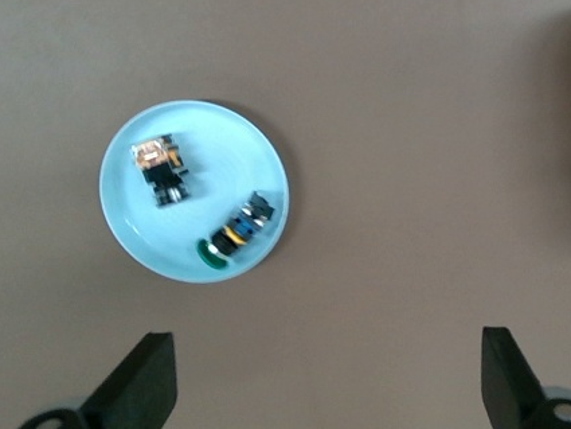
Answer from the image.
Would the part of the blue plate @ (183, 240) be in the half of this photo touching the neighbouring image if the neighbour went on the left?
yes
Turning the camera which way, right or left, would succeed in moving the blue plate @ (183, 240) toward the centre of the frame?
left
